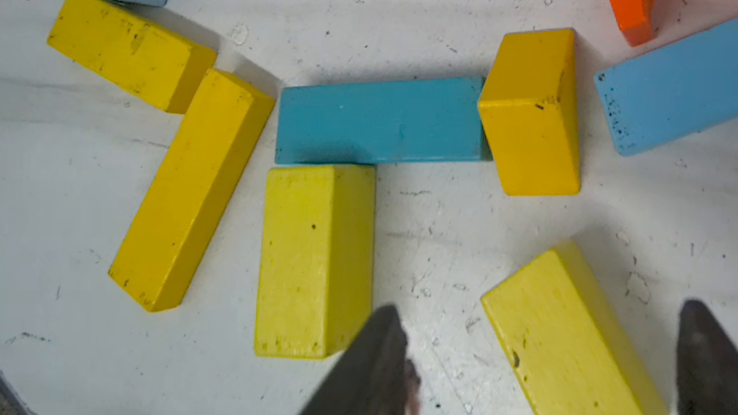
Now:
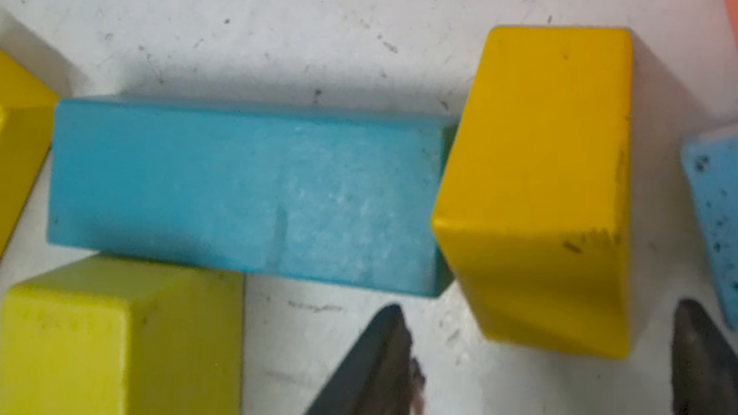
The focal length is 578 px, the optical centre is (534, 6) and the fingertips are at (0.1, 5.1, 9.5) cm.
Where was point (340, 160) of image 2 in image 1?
[431, 98]
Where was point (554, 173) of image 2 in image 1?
[531, 81]
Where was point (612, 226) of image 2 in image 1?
[556, 94]
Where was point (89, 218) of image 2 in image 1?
[298, 145]
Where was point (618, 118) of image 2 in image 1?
[563, 58]
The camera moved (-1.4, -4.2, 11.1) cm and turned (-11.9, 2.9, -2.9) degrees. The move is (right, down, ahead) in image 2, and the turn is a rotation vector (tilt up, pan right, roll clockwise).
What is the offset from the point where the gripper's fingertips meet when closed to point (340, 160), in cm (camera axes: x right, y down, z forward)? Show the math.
In image 1: (431, 98)
Lens distortion: small
Corrected for the turn = (431, 98) rotated by (11.9, -2.9, 2.9) degrees = (400, -29)
Shift in y = -29 - 160 = -189 px
Pixels from centre = -29 - 6 = -35 px
Depth = (focal length × move down - pixels from centre × move ahead) / shift = (578 × (-4.2) - (-35) × 11.1) / (-189) = (-2427.6 - (-388.5)) / (-189) = -2039.1 / (-189) = 10.8 cm
Right of the camera ≈ -3.6 cm
Down from the camera ≈ 2.7 cm
Offset = (right, down, depth) - fingertips = (-3.6, 2.7, 10.8) - (0.1, 5.1, 9.5) = (-3.7, -2.4, 1.3) cm
Between the fingers? no
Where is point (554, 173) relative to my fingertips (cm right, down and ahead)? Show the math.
In image 1: (531, 81)
Lens distortion: small
Corrected for the turn = (531, 81) rotated by (11.9, -2.9, 2.9) degrees = (501, -40)
Shift in y = -40 - 173 = -213 px
Pixels from centre = -40 - 6 = -46 px
Depth = (focal length × move down - pixels from centre × move ahead) / shift = (578 × (-4.2) - (-46) × 11.1) / (-213) = (-2427.6 - (-510.6)) / (-213) = -1917 / (-213) = 9.0 cm
Right of the camera ≈ 0.3 cm
Down from the camera ≈ 2.4 cm
Offset = (right, down, depth) - fingertips = (0.3, 2.4, 9.0) - (0.1, 5.1, 9.5) = (0.2, -2.7, -0.5) cm
Between the fingers? no
